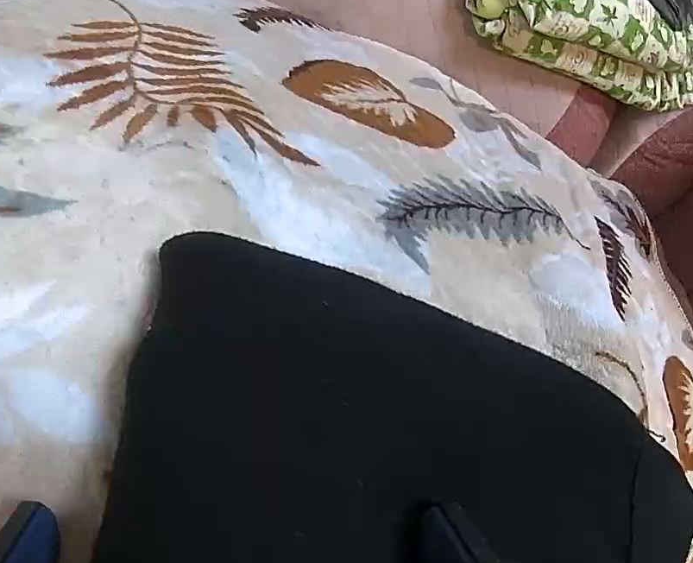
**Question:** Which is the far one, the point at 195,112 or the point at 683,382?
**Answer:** point at 683,382

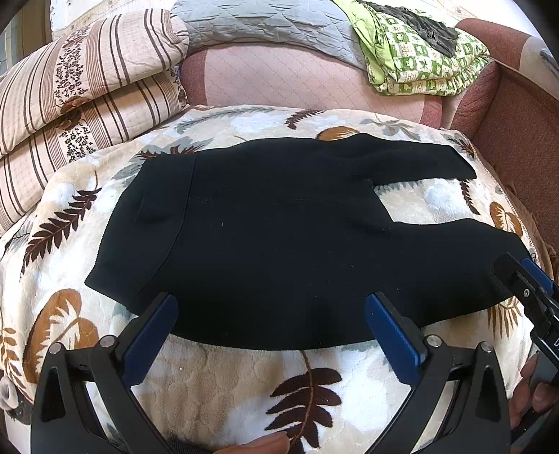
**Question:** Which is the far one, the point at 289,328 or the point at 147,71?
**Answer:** point at 147,71

